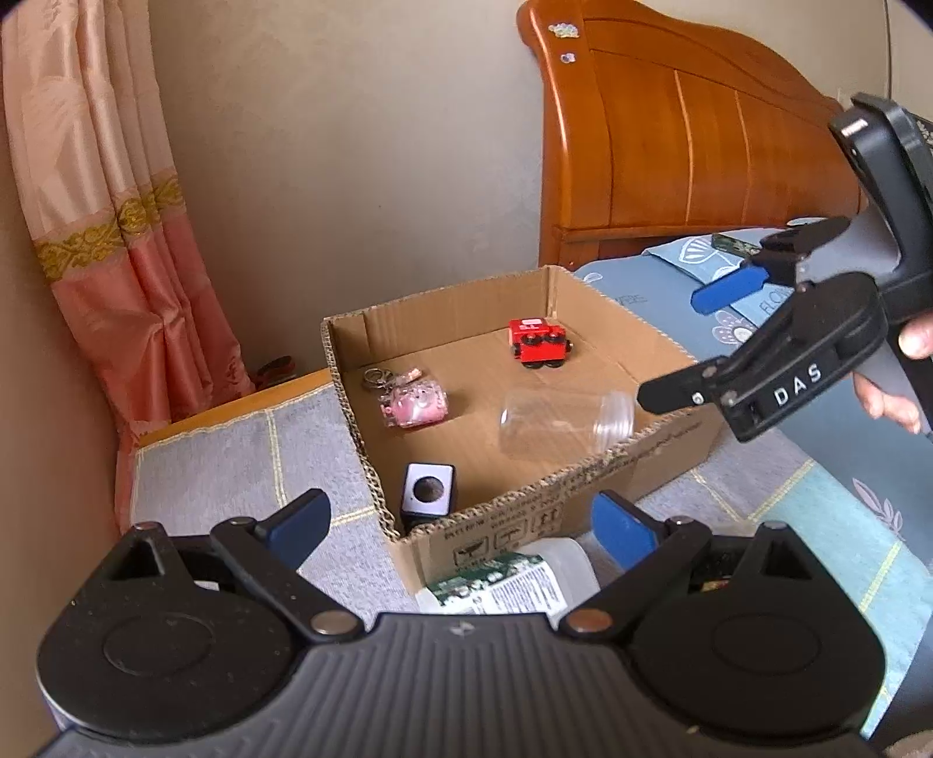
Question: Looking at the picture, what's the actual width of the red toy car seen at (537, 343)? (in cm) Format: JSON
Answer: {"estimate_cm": 5.5}

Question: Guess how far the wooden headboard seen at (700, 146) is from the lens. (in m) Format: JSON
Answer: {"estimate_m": 0.810}

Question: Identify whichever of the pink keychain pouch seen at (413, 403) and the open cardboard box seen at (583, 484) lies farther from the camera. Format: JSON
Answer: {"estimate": "pink keychain pouch"}

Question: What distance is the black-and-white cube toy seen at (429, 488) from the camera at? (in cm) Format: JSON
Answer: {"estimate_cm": 24.6}

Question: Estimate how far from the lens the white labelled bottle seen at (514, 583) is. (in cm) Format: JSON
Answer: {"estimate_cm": 18.9}

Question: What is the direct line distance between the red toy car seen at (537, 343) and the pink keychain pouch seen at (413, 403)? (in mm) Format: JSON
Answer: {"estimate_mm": 130}

